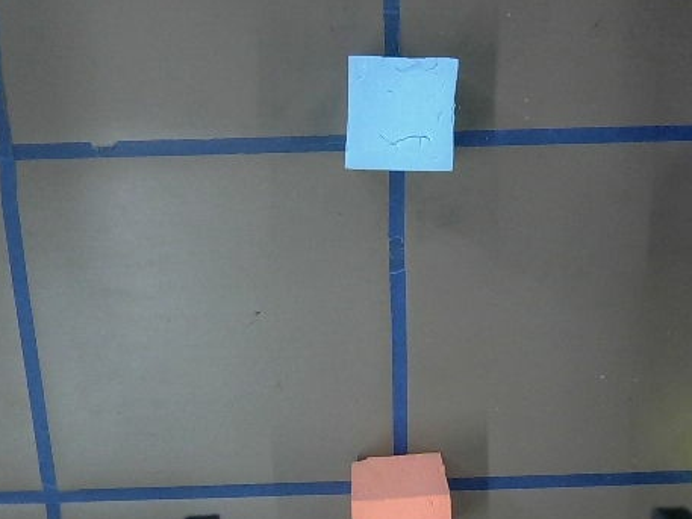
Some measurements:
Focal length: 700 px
**what depth is the point at [468, 20] at**
42.8 cm

**Checking: how far is the point at [153, 477] from my camera right now?**
49.5 cm

**Report the depth value at the point at [601, 239].**
45.2 cm

**Depth estimate for the point at [582, 250], please.**
45.4 cm

